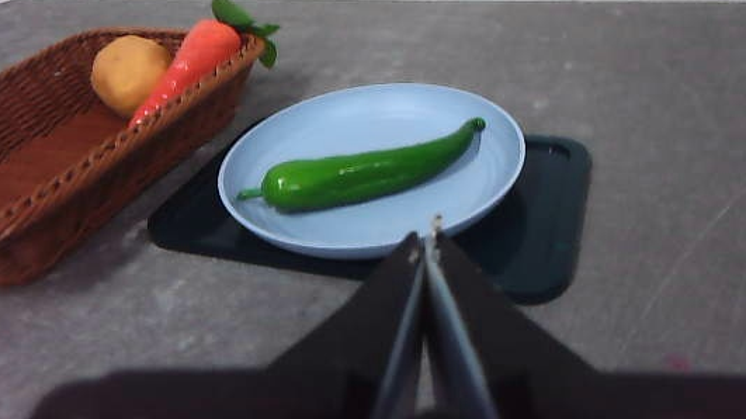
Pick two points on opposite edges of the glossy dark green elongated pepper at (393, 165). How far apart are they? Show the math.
Real size ≈ 14.0 cm
Edges: (260, 196), (467, 148)
Apparent size = √((467 − 260)² + (196 − 148)²) = 212 px
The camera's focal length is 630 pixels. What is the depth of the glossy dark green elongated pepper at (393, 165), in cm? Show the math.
Depth = focal length × real size / apparent size = 630 × 14.0 / 212 = 41.6 cm
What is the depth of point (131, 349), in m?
0.323
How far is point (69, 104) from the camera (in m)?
0.544
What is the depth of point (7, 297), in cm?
36.3
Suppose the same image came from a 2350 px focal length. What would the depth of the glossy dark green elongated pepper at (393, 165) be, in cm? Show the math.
Depth = focal length × real size / apparent size = 2350 × 14.0 / 212 = 155.2 cm
